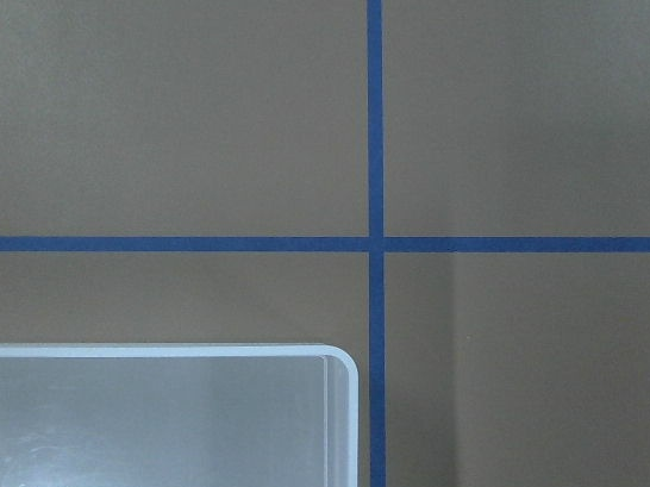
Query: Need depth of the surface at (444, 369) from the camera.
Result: approximately 36.0 cm
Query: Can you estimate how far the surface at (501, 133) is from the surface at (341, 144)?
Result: approximately 10.8 cm
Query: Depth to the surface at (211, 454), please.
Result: approximately 35.7 cm
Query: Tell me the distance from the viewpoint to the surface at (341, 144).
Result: approximately 37.1 cm
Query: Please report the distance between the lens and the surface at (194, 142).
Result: approximately 37.2 cm
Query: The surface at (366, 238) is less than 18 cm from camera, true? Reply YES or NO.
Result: NO
